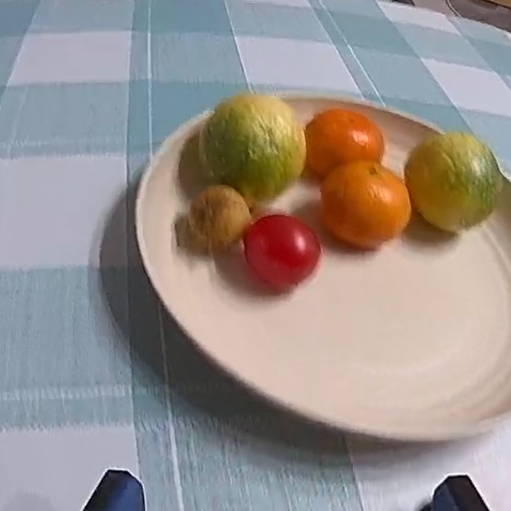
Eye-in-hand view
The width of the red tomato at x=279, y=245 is 0.033 m.
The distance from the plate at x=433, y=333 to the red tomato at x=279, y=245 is 0.085 m.
